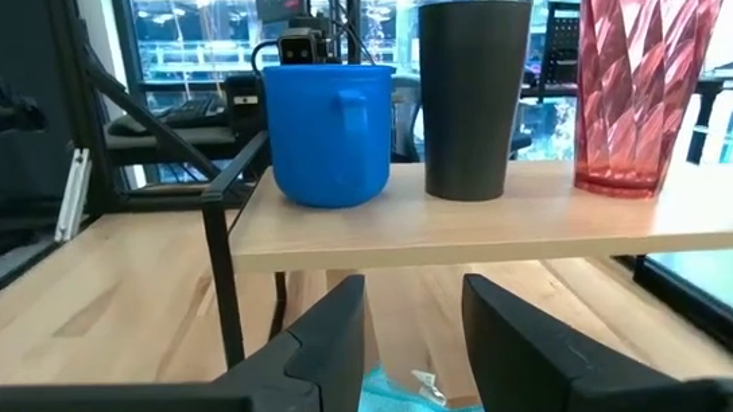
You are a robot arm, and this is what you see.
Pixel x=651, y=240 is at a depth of 10in.
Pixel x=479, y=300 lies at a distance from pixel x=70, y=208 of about 29in.
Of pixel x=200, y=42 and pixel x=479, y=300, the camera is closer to pixel x=479, y=300.
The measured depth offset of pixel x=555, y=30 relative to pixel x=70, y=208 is 64in.
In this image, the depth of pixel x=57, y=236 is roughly 25in.
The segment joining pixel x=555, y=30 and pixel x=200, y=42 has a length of 106in.
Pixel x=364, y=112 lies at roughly 11in from the camera.
